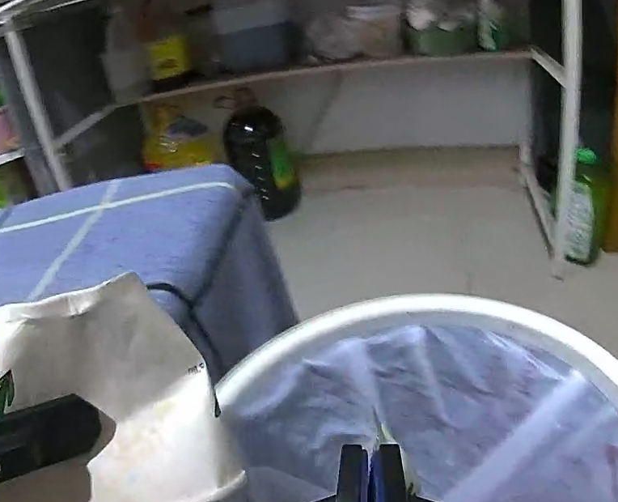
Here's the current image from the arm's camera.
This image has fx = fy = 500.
depth order pixel <221, 124> vs the cup @ <139, 408> - farther ... pixel <221, 124>
the bin @ <446, 311> → the cup @ <139, 408> length ... 0.185 metres
measured distance pixel <218, 470> to pixel <351, 331> ... 0.151 metres
viewer distance to the bin @ <446, 311> ... 0.275 metres
depth at pixel <396, 180> ... 1.309 metres
